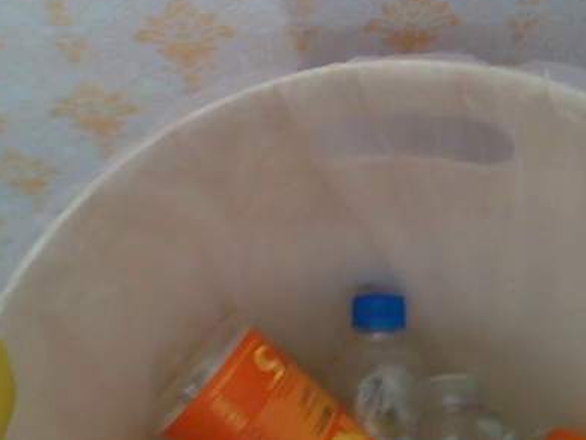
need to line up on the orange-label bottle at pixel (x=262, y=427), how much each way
1.7 centimeters left; 13.5 centimeters down.

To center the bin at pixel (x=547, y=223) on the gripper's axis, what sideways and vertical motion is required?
10.8 centimeters right; 7.5 centimeters down.

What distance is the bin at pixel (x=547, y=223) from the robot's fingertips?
20.1 centimeters.

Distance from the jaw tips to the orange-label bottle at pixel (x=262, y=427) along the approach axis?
9.5 centimeters.

